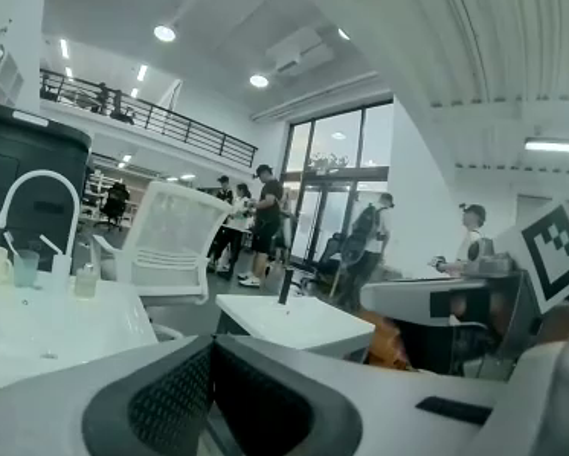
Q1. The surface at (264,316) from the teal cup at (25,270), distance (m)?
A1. Approx. 0.87 m.

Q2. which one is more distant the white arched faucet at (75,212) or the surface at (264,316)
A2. The surface at (264,316).

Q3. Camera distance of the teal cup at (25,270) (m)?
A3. Approx. 0.37 m.

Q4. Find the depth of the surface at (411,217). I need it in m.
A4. Approx. 4.46 m.

